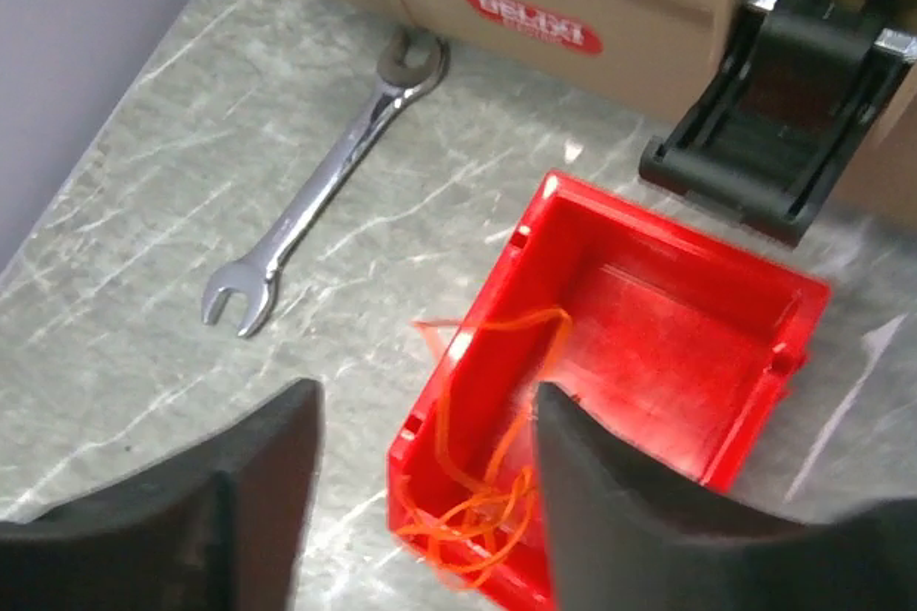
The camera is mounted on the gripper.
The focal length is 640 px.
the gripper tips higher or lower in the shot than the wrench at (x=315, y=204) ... Lower
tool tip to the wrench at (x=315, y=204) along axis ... 22.4 centimeters
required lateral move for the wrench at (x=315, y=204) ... Left
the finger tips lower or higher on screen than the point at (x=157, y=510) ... Higher
